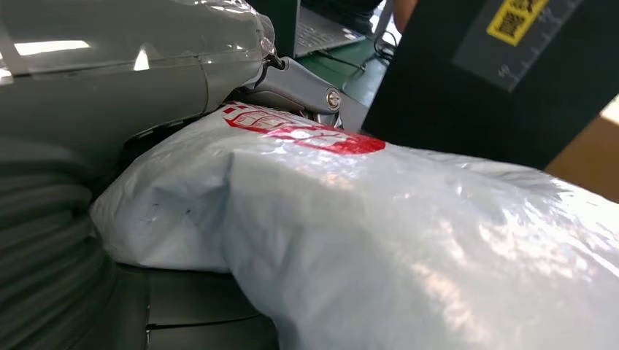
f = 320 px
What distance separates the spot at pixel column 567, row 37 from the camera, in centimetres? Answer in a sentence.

In camera coordinates, the spot at pixel column 567, row 37 has a depth of 18.0 centimetres.

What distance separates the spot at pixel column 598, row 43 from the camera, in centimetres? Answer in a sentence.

In camera coordinates, the spot at pixel column 598, row 43 has a depth of 17.4 centimetres.

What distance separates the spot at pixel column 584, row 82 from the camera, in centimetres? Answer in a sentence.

In camera coordinates, the spot at pixel column 584, row 82 has a depth of 18.5 centimetres.

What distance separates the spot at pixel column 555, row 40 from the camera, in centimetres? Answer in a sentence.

In camera coordinates, the spot at pixel column 555, row 40 has a depth of 18.3 centimetres.

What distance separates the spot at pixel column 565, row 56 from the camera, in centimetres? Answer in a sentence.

In camera coordinates, the spot at pixel column 565, row 56 has a depth of 18.3 centimetres.

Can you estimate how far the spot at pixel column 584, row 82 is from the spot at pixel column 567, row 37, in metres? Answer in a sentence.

The spot at pixel column 567, row 37 and the spot at pixel column 584, row 82 are 0.029 metres apart.

